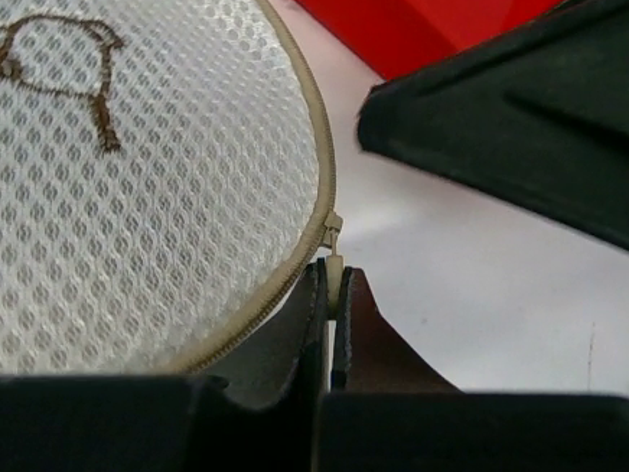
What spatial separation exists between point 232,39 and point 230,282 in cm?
7.0

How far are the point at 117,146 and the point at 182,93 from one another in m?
0.023

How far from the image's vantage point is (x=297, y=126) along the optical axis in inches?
6.13

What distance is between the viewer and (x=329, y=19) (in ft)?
1.304

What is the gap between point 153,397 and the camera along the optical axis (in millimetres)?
35

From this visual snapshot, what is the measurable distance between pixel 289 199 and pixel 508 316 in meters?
0.322

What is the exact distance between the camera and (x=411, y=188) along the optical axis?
0.408m

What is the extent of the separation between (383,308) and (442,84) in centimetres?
25.4

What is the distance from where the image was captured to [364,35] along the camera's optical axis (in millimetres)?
394

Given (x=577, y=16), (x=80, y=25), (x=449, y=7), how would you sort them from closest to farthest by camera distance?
(x=577, y=16) < (x=80, y=25) < (x=449, y=7)

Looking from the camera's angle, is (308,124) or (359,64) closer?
(308,124)

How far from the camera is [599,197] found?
0.126 meters

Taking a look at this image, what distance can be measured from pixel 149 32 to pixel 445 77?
78mm

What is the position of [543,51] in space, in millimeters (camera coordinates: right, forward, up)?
(51, 120, 41)

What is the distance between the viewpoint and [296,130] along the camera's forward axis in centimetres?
15.5

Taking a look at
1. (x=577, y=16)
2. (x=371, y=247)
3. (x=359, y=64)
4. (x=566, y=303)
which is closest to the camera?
(x=577, y=16)

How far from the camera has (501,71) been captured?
0.123 m

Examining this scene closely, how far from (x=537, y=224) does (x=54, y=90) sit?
1.396 feet

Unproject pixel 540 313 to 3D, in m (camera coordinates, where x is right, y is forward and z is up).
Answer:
(0.181, 0.441, -0.062)

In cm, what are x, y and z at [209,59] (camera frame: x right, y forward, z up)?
(-2.8, 15.3, 4.8)

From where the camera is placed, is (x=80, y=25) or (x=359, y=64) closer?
(x=80, y=25)

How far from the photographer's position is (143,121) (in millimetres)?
137

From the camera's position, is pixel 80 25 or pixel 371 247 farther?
pixel 371 247
